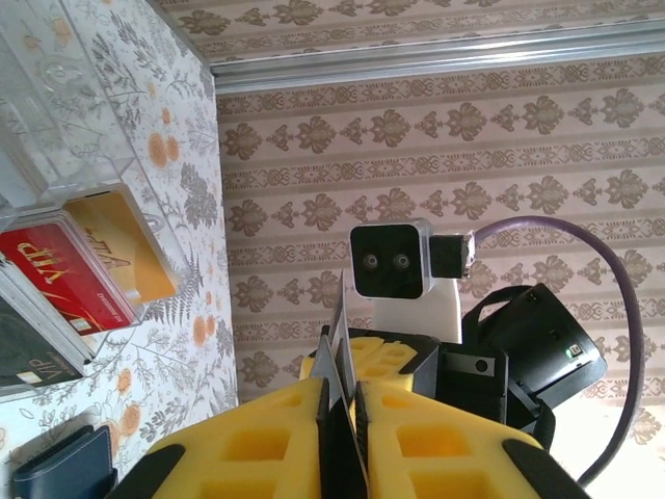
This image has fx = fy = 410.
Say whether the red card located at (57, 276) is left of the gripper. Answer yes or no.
Yes
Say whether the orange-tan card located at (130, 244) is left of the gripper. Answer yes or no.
Yes
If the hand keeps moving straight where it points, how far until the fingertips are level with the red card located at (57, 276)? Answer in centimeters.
12.1
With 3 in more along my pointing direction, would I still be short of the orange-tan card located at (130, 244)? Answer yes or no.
Yes
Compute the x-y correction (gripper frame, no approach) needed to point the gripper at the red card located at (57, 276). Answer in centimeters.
15.4 to the left, 3.6 down
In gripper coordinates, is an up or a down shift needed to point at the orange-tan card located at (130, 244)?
down
